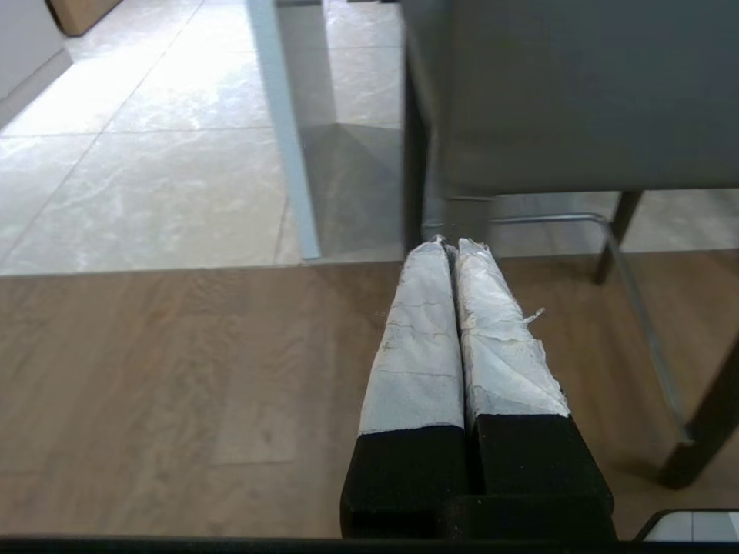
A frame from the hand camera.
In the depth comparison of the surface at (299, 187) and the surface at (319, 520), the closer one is the surface at (319, 520).
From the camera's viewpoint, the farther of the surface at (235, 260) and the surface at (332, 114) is the surface at (332, 114).
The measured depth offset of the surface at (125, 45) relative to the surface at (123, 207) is 29in.
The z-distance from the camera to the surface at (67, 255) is 44in.
